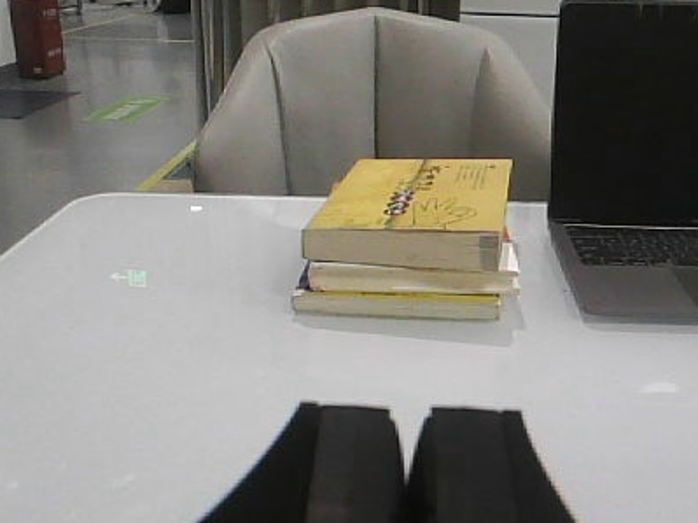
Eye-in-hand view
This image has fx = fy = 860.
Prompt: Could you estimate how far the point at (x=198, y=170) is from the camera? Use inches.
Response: 41.8 in.

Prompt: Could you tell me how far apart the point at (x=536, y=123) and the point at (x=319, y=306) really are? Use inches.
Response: 22.1 in.

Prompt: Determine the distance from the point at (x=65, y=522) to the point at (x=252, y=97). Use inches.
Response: 30.9 in.

